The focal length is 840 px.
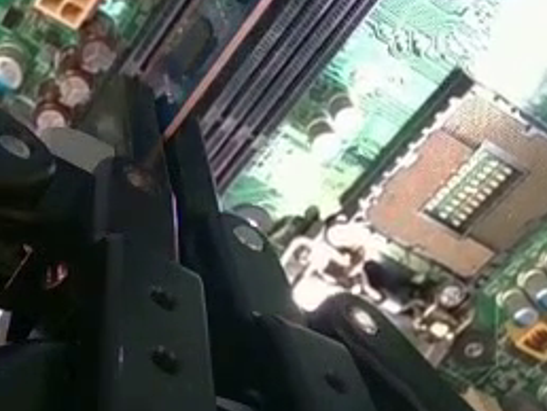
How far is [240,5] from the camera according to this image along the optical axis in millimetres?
165

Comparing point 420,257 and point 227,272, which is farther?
point 420,257

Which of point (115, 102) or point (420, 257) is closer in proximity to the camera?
point (115, 102)

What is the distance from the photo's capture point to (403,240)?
0.211 meters

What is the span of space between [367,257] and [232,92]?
0.059 m

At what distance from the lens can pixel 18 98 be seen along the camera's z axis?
16.9 cm

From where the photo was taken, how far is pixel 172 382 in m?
0.081

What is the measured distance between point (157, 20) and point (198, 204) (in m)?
0.051

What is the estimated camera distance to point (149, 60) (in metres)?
0.169

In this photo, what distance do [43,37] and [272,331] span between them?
0.306ft

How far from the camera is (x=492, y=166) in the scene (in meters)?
0.204

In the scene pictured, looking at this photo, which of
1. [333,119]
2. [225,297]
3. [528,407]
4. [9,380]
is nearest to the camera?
[9,380]

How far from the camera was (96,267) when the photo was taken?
0.097m

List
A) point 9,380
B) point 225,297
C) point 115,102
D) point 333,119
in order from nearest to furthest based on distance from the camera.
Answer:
point 9,380, point 225,297, point 115,102, point 333,119

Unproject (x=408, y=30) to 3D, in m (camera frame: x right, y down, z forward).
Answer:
(0.028, -0.037, 0.182)

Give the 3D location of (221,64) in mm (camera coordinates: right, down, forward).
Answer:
(-10, -27, 162)

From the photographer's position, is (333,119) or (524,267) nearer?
(333,119)

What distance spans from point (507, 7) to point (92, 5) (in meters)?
0.087

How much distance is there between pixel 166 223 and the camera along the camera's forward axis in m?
0.117

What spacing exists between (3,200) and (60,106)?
0.068 metres

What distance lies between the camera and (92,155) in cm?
12.8

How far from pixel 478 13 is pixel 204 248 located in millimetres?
92

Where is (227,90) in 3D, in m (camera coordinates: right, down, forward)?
(-0.010, -0.024, 0.177)
